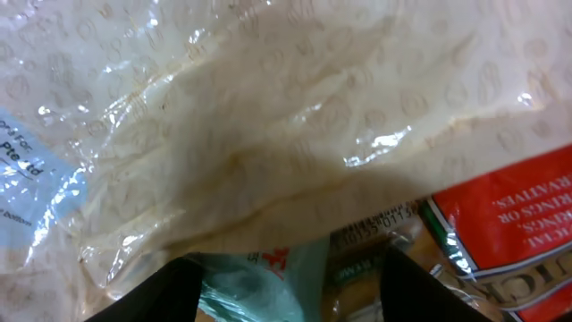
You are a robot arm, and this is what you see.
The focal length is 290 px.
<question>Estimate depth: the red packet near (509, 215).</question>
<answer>About 77 mm.</answer>
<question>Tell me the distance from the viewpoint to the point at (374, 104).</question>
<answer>About 83 mm.</answer>
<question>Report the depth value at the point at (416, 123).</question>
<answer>About 82 mm.</answer>
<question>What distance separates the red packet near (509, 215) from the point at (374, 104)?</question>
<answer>About 47 mm.</answer>
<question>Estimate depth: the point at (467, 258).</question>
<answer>About 79 mm.</answer>
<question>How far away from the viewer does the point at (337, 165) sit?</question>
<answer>About 84 mm.</answer>
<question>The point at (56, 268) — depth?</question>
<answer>About 97 mm.</answer>
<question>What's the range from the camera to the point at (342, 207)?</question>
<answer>About 83 mm.</answer>
